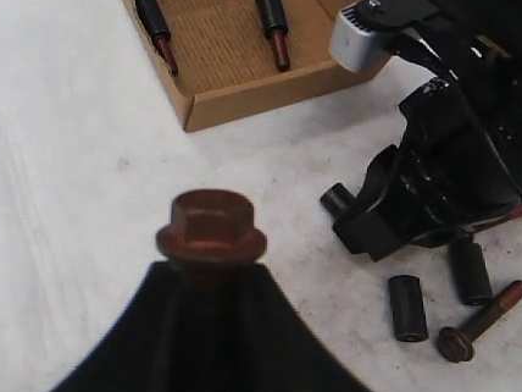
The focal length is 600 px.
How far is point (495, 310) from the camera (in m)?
0.345
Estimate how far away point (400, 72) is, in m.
0.447
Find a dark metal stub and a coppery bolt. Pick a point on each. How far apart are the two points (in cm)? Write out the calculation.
Dark metal stub: at (410, 329), depth ≈ 32.7 cm
Coppery bolt: at (212, 228), depth ≈ 10.5 cm
Gap across the image ≈ 14.2 cm
Depth gap = 32.7 - 10.5 = 22.2 cm
Total distance = √(gap across the image² + depth gap²) = √(14.2² + 22.2²) = 26.4 cm
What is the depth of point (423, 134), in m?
0.291
